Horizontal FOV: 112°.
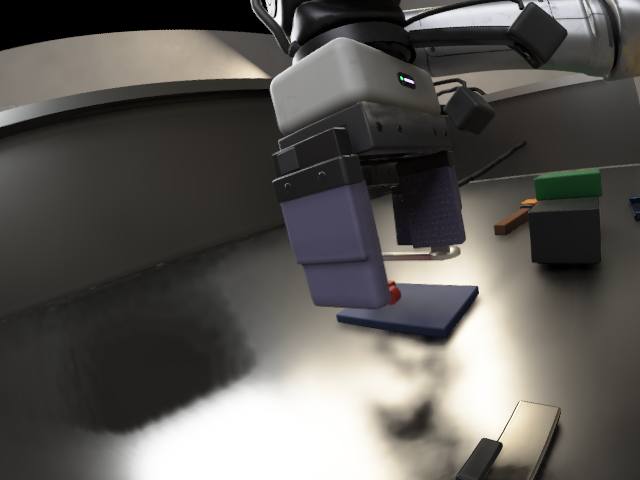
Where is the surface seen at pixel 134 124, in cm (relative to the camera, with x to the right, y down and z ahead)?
(-65.8, -41.0, 98.3)

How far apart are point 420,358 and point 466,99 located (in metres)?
0.18

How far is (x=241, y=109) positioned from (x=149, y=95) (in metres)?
0.42

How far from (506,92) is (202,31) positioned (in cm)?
245.8

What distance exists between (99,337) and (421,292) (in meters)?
0.48

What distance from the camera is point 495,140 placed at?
53.99 inches

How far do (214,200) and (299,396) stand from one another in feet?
3.56

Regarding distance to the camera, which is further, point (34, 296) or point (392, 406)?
point (34, 296)

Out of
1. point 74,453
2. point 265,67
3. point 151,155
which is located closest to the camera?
point 74,453

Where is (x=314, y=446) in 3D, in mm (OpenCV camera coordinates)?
(-3, 118, 161)

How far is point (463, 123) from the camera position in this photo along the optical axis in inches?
7.40

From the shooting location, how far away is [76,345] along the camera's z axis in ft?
1.31

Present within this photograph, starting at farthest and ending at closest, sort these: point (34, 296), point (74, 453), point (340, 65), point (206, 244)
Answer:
point (206, 244) → point (34, 296) → point (74, 453) → point (340, 65)

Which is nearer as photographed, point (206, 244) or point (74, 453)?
point (74, 453)

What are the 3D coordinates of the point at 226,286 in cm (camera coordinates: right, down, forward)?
(-17.2, 8.6, 58.3)

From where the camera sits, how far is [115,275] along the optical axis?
94.5 centimetres

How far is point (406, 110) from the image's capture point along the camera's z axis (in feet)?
0.48

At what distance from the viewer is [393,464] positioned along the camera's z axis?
135 mm

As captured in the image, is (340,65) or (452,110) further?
(452,110)

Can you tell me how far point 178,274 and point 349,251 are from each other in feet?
2.66

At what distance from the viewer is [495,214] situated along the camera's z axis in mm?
645

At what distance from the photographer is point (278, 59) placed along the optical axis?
2.85 meters

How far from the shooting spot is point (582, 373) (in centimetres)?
14.4
